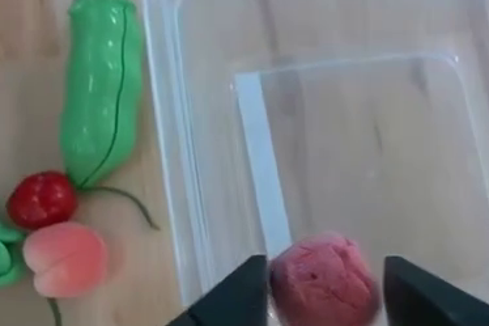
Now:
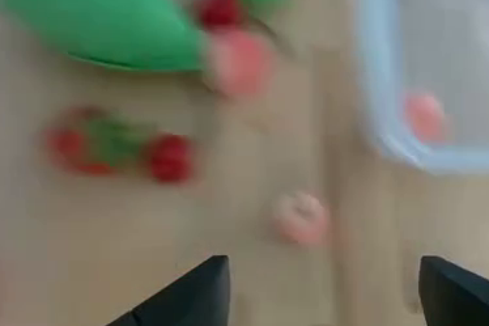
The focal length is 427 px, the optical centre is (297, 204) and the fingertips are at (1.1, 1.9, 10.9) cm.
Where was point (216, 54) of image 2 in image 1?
[43, 254]
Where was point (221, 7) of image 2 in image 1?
[39, 197]
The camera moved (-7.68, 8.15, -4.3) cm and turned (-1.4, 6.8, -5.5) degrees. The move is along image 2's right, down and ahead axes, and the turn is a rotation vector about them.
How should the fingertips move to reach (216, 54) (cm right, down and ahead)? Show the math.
In image 1: (43, 254)
Lens distortion: small
With the camera's turn undone = (43, 254) rotated by (1.4, -6.8, 5.5) degrees = (-34, 218)
Shift in x = -34 - 216 = -250 px
Pixels from centre = -34 - 297 = -331 px
Depth = (focal length * move right - pixels from centre * move ahead) / shift = (427 * (-7.68) - (-331) * (-4.3)) / (-250) = (-3279.36 - 1423.3) / (-250) = -4702.66 / (-250) = 18.8 cm
Right of the camera = (x - centre x) * depth / focal length = (216 - 297) * 18.8 / 427 = -3.6 cm
Down from the camera = (y - centre y) * depth / focal length = (54 - 204) * 18.8 / 427 = -6.6 cm
From the fingertips = (right, down, depth) - fingertips = (-3.6, -6.6, 18.8) - (1.1, 1.9, 10.9) = (-4.7, -8.5, 7.9) cm
If I closed now, would that point be between the fingertips? no
